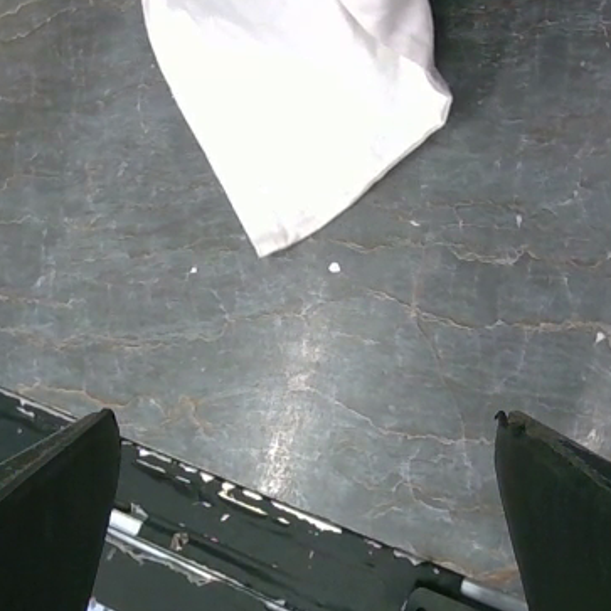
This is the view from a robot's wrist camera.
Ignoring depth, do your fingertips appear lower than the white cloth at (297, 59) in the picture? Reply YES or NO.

YES

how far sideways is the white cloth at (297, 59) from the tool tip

left: 0.006 m

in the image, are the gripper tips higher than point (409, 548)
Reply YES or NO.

YES

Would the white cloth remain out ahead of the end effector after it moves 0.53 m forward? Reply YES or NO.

NO

